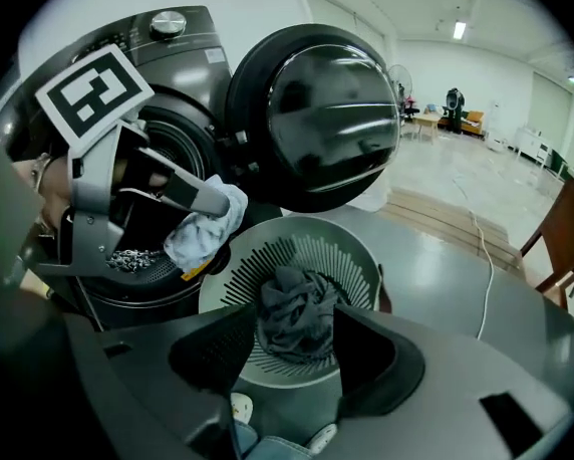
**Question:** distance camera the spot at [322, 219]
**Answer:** I'd estimate 32.4 centimeters.

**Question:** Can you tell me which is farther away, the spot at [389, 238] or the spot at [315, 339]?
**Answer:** The spot at [389, 238].

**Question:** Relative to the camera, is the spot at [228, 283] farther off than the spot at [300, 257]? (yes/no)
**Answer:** no

